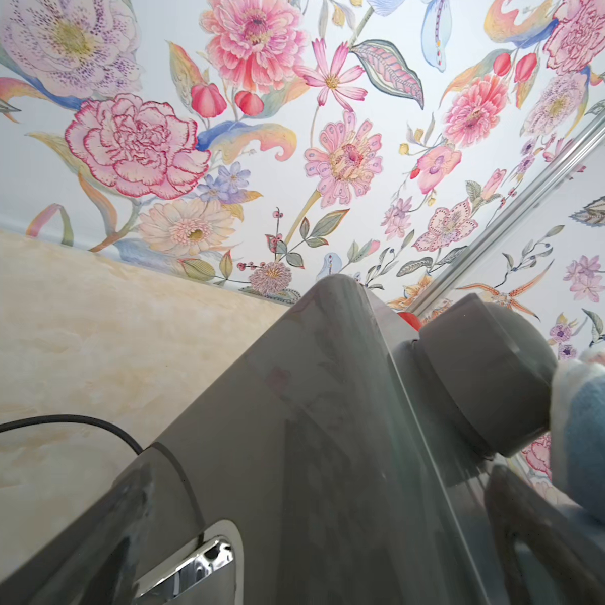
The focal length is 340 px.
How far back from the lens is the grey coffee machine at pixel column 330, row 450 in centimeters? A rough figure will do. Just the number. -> 11
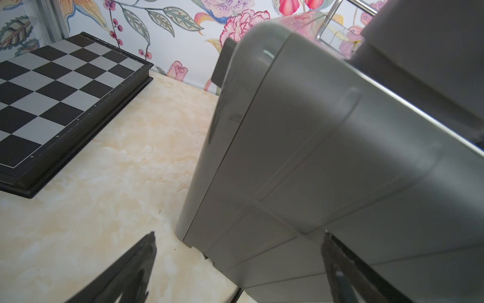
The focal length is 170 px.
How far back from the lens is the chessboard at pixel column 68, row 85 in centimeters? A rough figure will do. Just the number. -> 28
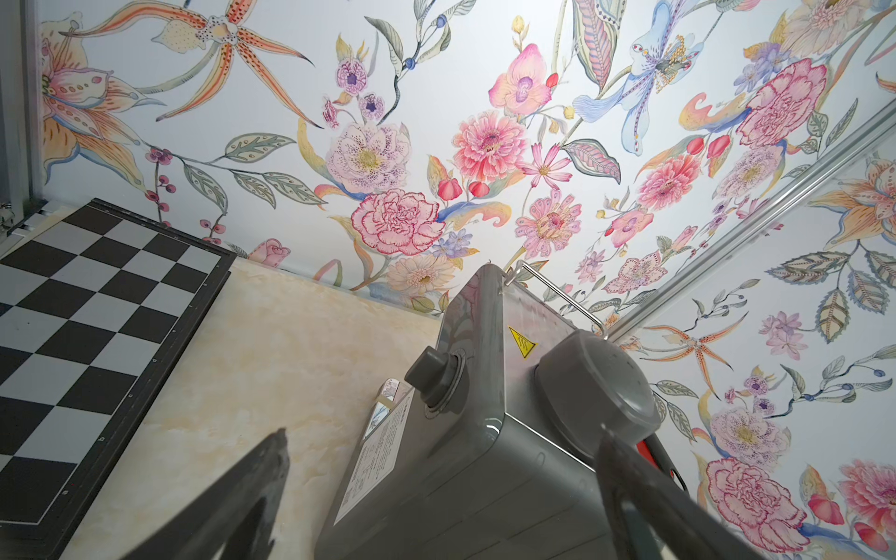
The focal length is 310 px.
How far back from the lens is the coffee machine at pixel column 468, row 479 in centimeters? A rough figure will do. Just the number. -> 20
